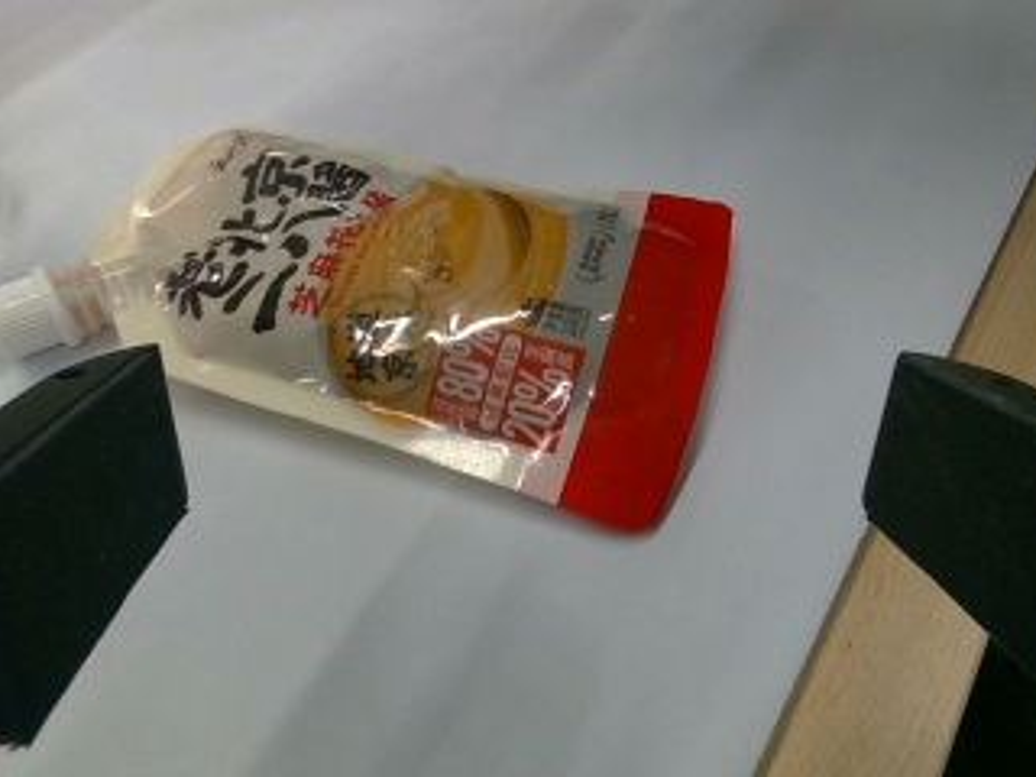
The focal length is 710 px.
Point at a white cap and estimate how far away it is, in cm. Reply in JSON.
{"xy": [43, 312], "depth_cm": 16.4}
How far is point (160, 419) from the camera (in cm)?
8.4
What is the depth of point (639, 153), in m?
0.209
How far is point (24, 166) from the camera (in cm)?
21.5
